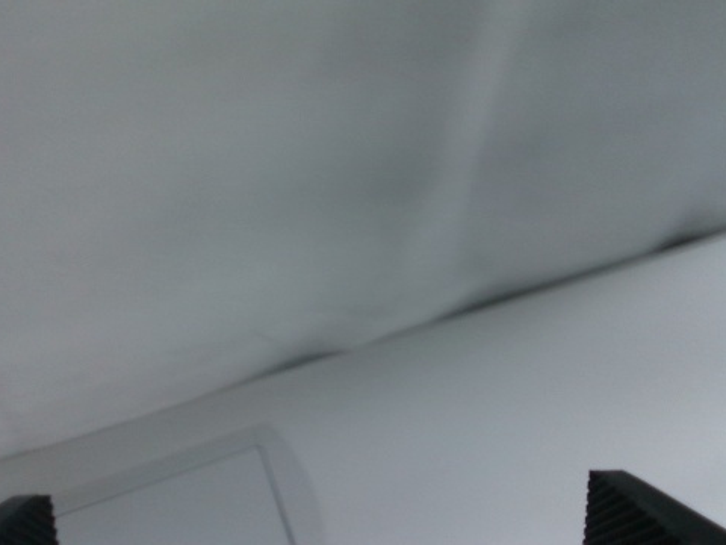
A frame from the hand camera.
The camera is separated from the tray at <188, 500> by 0.46 m.
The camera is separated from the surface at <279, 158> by 0.36 m.
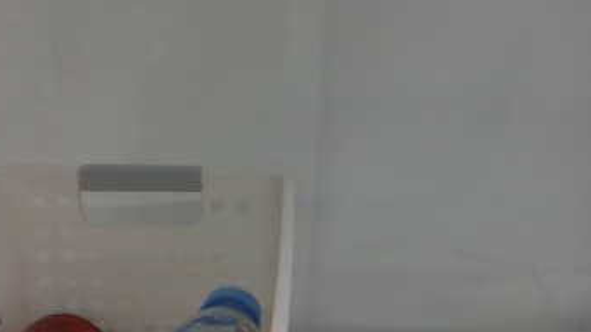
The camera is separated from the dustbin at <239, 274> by 0.52 m.
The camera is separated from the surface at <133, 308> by 0.52 m.
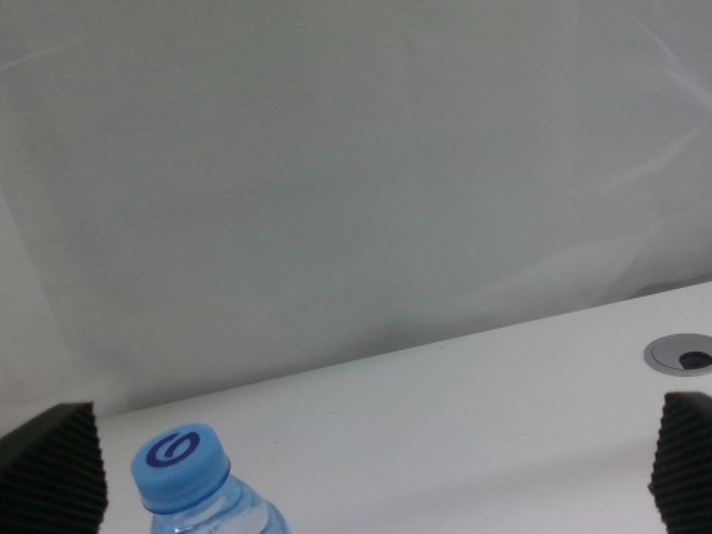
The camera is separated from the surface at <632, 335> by 0.53 m.
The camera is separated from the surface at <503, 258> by 0.59 m.
